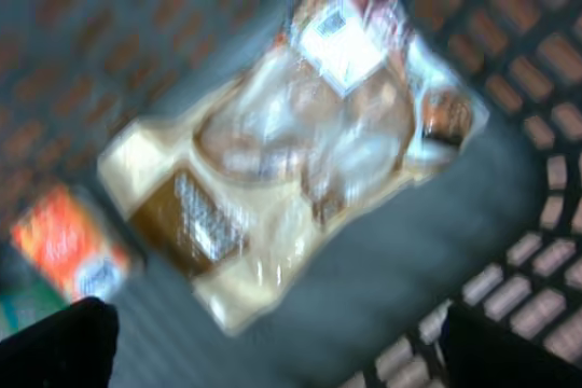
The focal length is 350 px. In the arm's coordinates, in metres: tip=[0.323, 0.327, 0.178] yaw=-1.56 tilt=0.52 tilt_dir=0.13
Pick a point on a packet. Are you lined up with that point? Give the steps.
Packet: pixel (63, 237)
Where the gripper would land: (289, 259)
Offset right in the image ≈ -0.151 m
Offset up in the image ≈ 0.012 m
Image right, in the arm's axes = (cos(yaw), sin(yaw)) = (cos(-1.56), sin(-1.56)) = (0.011, -1.000)
Image up, in the arm's axes = (-sin(yaw), cos(yaw)) = (1.000, 0.011)
Move = offset right × image right + offset up × image up = -0.151 × (0.011, -1.000) + 0.012 × (1.000, 0.011) = (0.010, 0.151) m
Target = tip + move = (0.323, 0.327) + (0.010, 0.151) = (0.333, 0.478) m
Distance to move = √(0.010² + 0.151²) = 0.151 m
Lined up (within 0.02 m)? 0.151 ≥ 0.02, so no
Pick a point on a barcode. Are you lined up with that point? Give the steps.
Barcode: pixel (331, 26)
Where the gripper would land: (289, 259)
Offset right in the image ≈ 0.026 m
Offset up in the image ≈ 0.150 m
Image right, in the arm's axes = (cos(yaw), sin(yaw)) = (cos(-1.56), sin(-1.56)) = (0.011, -1.000)
Image up, in the arm's axes = (-sin(yaw), cos(yaw)) = (1.000, 0.011)
Move = offset right × image right + offset up × image up = 0.026 × (0.011, -1.000) + 0.150 × (1.000, 0.011) = (0.150, -0.024) m
Target = tip + move = (0.323, 0.327) + (0.150, -0.024) = (0.473, 0.303) m
Distance to move = √(0.150² + (-0.024)²) = 0.152 m
Lined up (within 0.02 m)? 0.152 ≥ 0.02, so no
